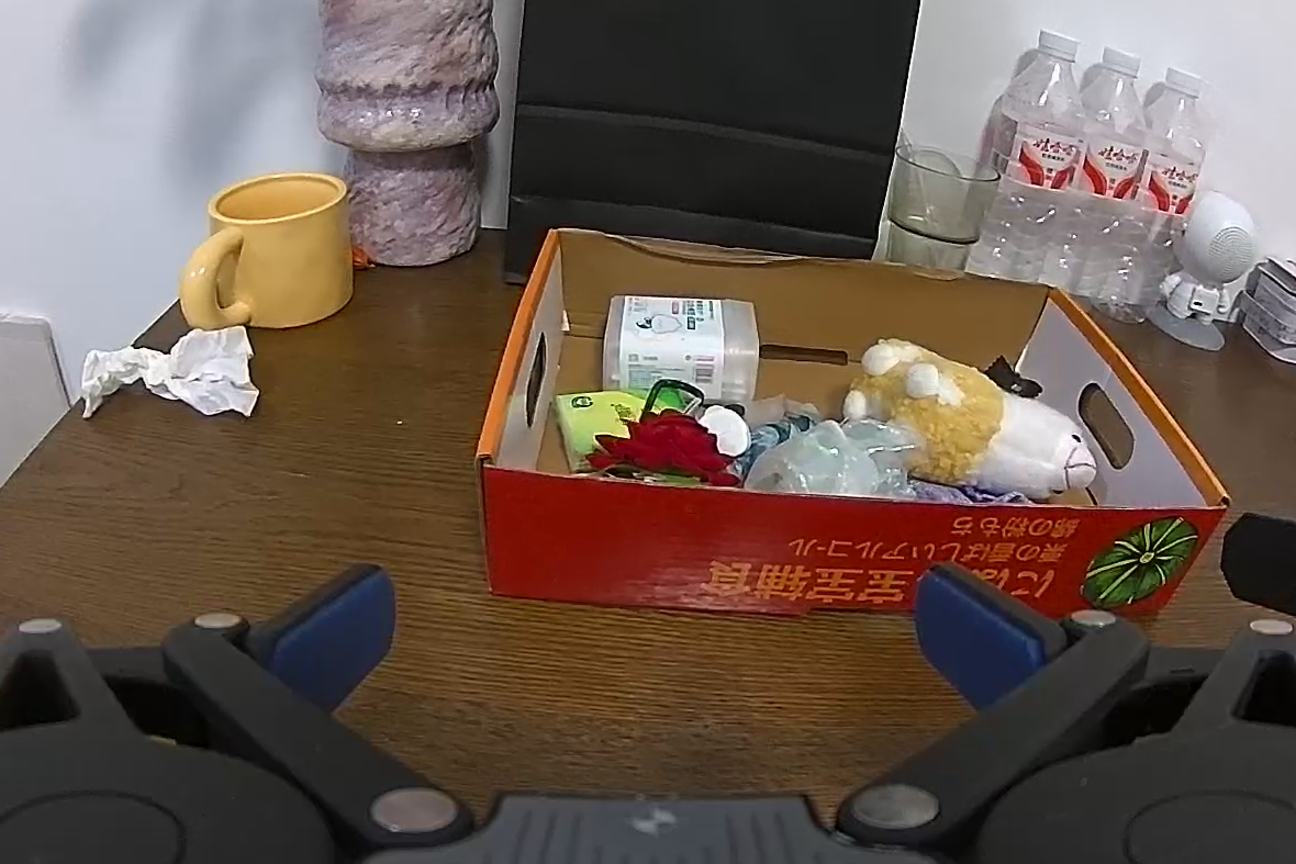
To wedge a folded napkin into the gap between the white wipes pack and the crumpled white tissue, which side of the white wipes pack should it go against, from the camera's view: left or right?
left
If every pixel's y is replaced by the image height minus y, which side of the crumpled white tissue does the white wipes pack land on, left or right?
right
